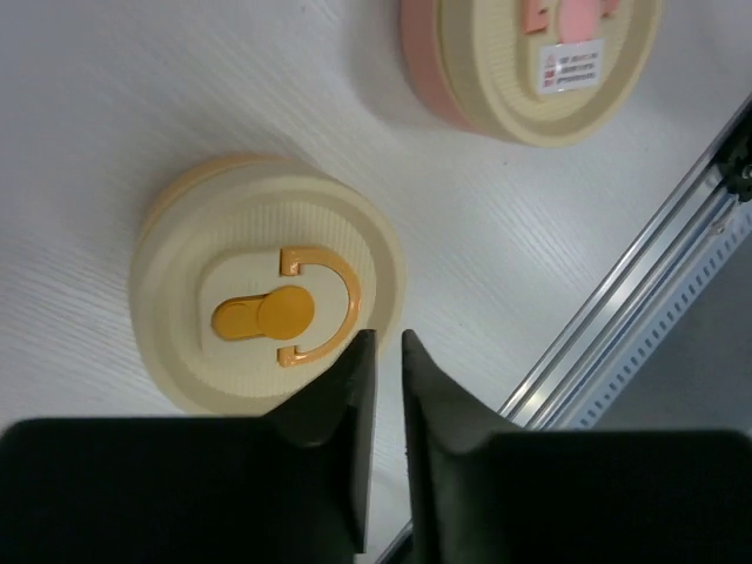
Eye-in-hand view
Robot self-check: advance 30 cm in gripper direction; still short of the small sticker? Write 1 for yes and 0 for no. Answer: 0
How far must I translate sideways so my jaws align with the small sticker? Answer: 8.3 cm to the right, more or less.
